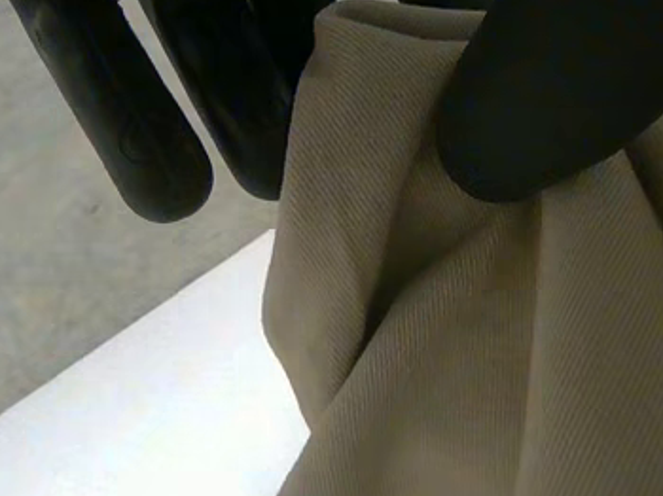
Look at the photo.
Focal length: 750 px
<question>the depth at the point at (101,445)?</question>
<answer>47.6 centimeters</answer>
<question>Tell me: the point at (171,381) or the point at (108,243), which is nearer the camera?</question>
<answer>the point at (171,381)</answer>
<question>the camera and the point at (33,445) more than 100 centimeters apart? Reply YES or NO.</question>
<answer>NO</answer>
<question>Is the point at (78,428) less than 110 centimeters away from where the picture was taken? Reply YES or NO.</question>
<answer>YES</answer>
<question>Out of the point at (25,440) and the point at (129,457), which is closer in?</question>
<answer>the point at (129,457)</answer>
